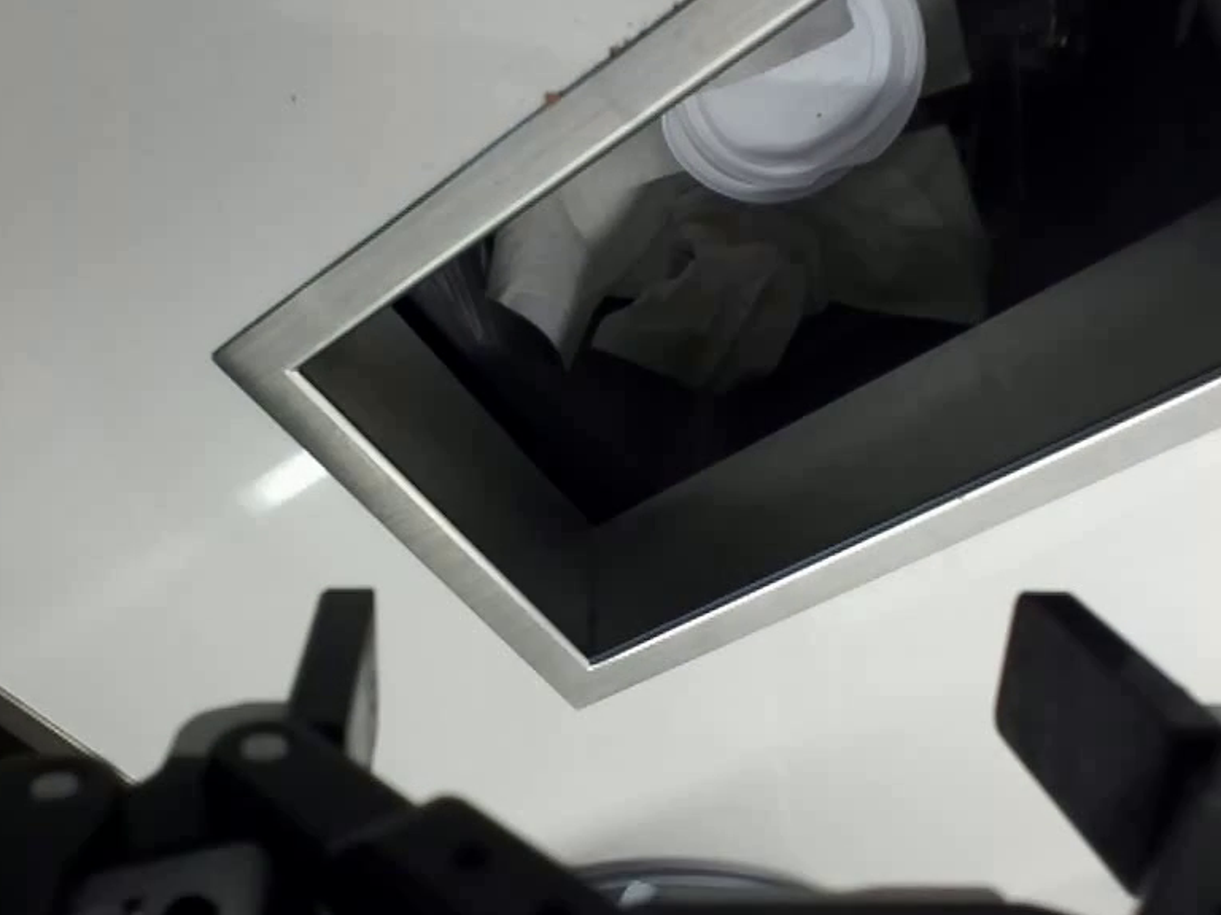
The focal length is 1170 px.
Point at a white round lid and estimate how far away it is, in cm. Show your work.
Location: (794, 107)
Edge pixels: (784, 62), (858, 165)
Apparent size = √((858 - 784)² + (165 - 62)²) = 127 px
Actual size ≈ 5.0 cm
Distance = focal length · actual size / apparent size = 1170 · 5.0 / 127 = 46.1 cm
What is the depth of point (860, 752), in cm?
44.9
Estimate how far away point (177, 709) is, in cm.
46.9
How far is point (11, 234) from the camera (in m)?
0.329
